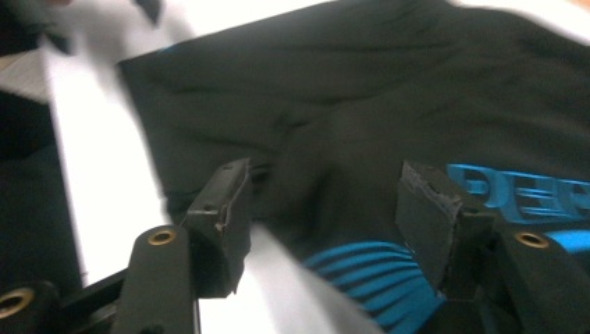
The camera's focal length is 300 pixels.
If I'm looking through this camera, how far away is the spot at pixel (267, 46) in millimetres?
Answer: 288 mm.
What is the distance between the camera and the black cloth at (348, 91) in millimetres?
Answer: 251 mm.
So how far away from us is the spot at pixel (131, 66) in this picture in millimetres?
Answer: 285 mm.
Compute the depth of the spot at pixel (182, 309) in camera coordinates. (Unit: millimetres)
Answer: 50 mm.
